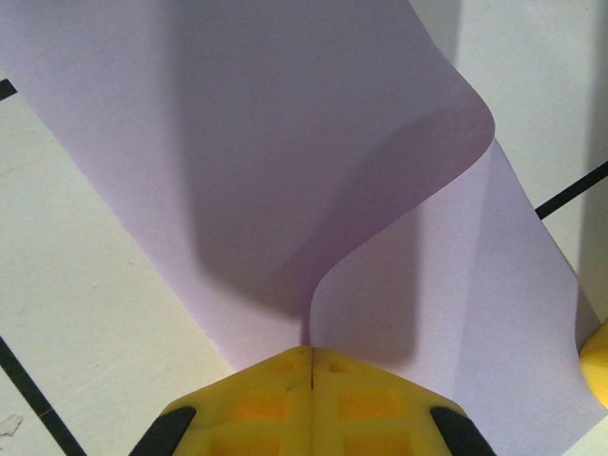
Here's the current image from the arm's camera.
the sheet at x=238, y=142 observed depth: 9.8 cm
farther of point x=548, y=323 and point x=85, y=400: Point x=548, y=323
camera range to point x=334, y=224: 10.3 cm
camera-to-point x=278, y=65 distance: 9.9 cm
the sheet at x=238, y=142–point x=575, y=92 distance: 10.2 cm
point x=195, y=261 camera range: 9.7 cm
